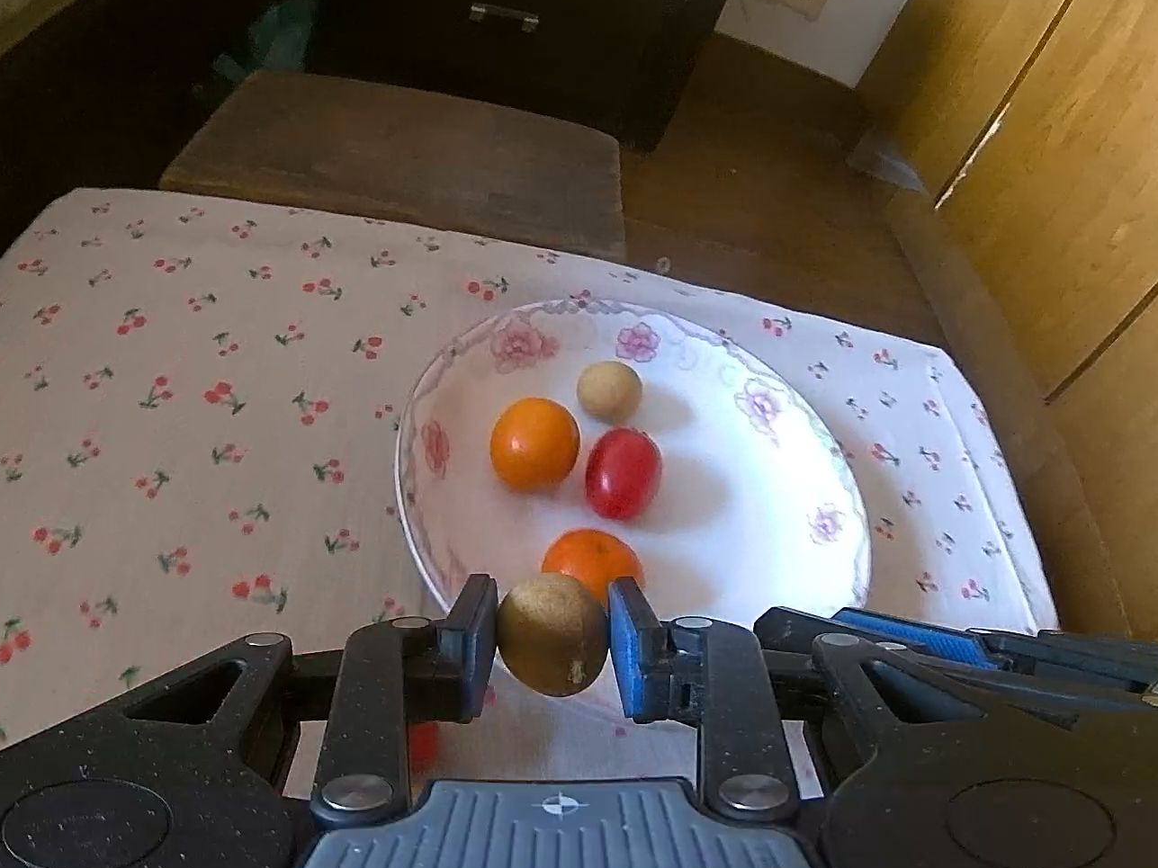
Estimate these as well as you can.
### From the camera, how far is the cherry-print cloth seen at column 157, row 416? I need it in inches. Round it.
9 in.

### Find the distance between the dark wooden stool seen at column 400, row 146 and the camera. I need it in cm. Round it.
38 cm.

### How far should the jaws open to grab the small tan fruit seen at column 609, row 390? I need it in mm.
27 mm.

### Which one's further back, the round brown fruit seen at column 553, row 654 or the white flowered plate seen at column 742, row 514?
The white flowered plate.

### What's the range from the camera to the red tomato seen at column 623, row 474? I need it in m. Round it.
0.24 m.

